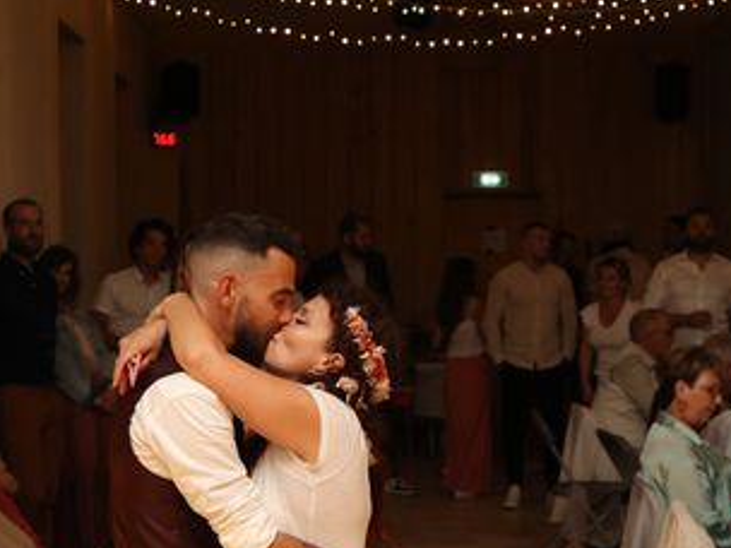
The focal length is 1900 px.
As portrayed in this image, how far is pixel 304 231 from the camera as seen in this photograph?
17093 millimetres

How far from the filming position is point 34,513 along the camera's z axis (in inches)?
312

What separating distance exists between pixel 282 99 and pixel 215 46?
763 millimetres

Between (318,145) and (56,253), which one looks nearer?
(56,253)

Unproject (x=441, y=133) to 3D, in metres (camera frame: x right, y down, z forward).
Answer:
(0.68, -1.26, 17.13)

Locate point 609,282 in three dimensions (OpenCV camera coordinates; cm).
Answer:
(132, 5, 1032)

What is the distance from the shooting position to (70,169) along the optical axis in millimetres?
11401

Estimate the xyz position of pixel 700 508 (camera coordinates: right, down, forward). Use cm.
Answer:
(104, 73, 588)

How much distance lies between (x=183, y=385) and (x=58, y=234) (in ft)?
22.7

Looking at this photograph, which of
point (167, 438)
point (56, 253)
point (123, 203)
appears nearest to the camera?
point (167, 438)

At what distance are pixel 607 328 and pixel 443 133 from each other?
7.06 metres

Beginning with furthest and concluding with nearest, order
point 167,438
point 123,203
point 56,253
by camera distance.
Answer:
point 123,203, point 56,253, point 167,438

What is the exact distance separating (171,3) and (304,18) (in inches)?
59.0

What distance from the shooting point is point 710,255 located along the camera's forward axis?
1039 cm

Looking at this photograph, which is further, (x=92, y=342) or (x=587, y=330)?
(x=587, y=330)

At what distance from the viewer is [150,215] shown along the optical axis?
15783mm

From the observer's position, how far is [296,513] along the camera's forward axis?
3.17 metres

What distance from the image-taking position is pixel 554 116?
56.4 feet

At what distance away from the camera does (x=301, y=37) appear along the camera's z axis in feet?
54.0

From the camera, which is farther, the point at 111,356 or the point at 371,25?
the point at 371,25

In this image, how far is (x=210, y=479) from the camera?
3056mm

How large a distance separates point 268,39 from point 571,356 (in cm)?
666

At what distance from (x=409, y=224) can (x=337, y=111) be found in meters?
1.20
